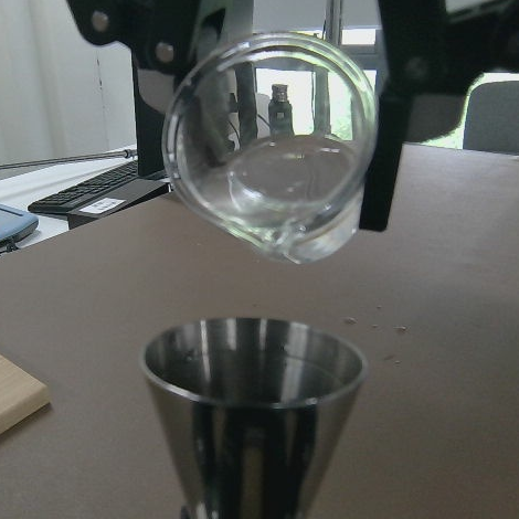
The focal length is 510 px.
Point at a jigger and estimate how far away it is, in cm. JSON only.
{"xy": [254, 394], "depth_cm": 12.5}
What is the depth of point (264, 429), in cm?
8.9
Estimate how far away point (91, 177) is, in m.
1.378
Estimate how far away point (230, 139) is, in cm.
17.5
